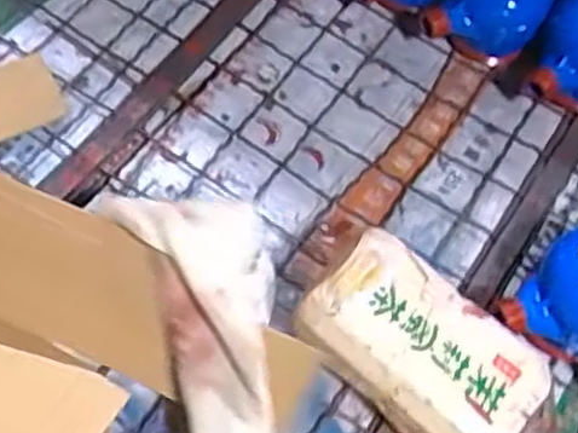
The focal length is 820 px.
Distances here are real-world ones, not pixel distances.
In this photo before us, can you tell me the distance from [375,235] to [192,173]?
7.31 inches

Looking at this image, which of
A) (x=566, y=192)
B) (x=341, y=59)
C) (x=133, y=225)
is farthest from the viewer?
(x=341, y=59)

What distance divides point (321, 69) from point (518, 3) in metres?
0.17

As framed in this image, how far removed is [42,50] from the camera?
2.328ft

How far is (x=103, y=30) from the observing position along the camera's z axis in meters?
0.72

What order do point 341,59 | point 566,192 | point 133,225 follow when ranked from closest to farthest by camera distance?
point 133,225 < point 566,192 < point 341,59

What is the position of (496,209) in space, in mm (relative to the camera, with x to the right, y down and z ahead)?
(163, -5, 645)

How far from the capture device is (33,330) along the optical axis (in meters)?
0.52

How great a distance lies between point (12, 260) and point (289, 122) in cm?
26.8

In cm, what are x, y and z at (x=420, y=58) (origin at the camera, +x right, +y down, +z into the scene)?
(11.7, -14.0, 72.3)

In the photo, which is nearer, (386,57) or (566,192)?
(566,192)

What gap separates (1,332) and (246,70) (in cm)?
30.3

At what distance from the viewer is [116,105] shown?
0.68 meters

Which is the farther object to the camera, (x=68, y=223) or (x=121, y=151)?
(x=121, y=151)

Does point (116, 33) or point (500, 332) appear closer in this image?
point (500, 332)

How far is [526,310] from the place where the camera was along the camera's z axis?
543mm

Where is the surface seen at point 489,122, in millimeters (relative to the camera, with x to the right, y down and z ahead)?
(169, -79, 688)

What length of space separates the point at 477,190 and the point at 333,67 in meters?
0.17

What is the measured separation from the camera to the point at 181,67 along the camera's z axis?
2.308ft

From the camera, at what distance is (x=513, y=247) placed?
0.63 metres

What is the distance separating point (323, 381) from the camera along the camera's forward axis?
1.931ft

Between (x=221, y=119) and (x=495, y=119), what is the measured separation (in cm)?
23.1

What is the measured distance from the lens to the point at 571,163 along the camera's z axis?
666 mm
